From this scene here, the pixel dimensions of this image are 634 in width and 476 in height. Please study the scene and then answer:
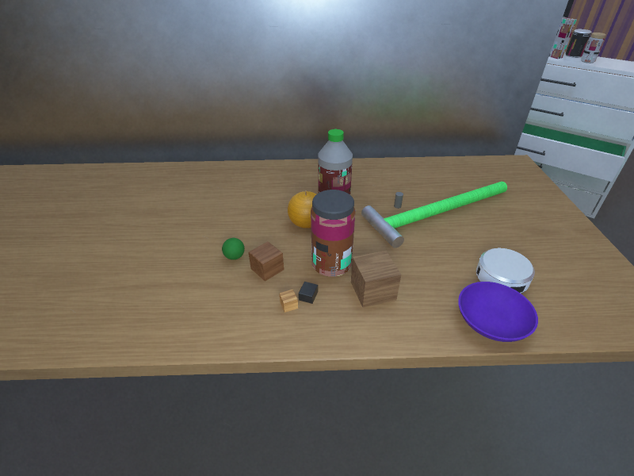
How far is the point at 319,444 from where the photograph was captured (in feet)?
3.898

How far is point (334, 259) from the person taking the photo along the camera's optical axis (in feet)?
2.076

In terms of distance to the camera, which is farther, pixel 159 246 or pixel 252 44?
pixel 252 44

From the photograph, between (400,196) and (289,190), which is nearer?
(400,196)

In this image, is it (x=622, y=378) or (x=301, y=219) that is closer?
(x=301, y=219)

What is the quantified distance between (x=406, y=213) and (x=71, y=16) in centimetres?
83.8

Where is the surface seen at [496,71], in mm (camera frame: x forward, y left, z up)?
(944, -438, 405)

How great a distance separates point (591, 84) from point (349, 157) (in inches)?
65.13

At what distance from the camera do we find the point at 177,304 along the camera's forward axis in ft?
2.038

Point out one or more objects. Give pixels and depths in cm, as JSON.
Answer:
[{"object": "bowl", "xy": [498, 312], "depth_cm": 60.0}, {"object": "bottle", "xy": [334, 164], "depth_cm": 75.3}, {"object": "cube", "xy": [266, 261], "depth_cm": 63.7}]

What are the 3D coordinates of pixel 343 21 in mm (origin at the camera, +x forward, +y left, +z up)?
(865, -59, 483)

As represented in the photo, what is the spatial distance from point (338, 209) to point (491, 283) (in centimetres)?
27.1

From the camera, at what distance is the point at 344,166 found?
29.96 inches

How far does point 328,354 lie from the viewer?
0.548m

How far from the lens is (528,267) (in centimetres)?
63.1

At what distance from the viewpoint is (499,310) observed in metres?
0.602

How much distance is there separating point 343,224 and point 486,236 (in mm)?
328

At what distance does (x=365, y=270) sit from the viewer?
23.46 inches
